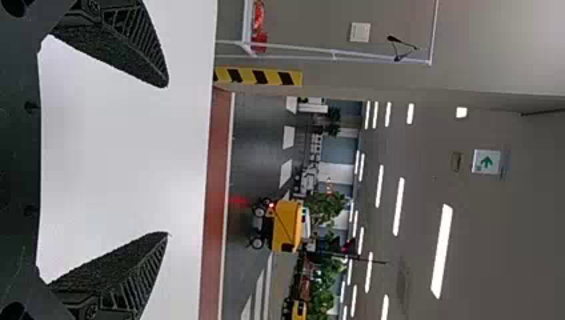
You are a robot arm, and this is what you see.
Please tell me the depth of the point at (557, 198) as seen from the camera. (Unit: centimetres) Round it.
Around 205 centimetres.
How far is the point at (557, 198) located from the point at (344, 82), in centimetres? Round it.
Best guess: 175 centimetres.
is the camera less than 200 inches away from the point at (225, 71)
Yes
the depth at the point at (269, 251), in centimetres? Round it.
Maybe 621 centimetres.
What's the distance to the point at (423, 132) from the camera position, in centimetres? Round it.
Its depth is about 521 centimetres.
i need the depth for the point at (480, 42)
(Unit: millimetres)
The depth is 1803 millimetres.
